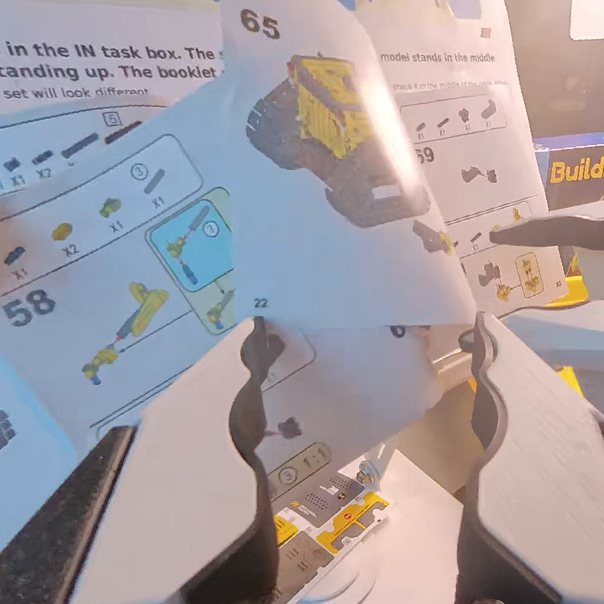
Checking: how far is pixel 316,23 from my camera right now? Answer in metres. Tell me briefly.
=> Around 0.17m.
So how far away from us is the curling booklet page @ 334,197 in this picture? Answer in metres. Answer in a sentence.
=> It's 0.16m away.
Straight-line distance, the curling booklet page @ 334,197 to pixel 316,23? Answer in metres. Answer in a sentence.
=> I'd say 0.06m.
For this image, determine the depth of pixel 448,593. Answer in metres. Answer in a sentence.
=> The depth is 0.26m.
Does the camera see pixel 530,262 at a greater distance than pixel 494,404? Answer yes or no.
=> yes
Work out how far pixel 584,447 is from the camera's viewpoint. Answer in metres. Answer in a sentence.
=> I'd estimate 0.08m.
Compute the depth difference, pixel 478,59 minus pixel 234,424. Answer in metres. Tell me briefly.
=> 0.17m behind.
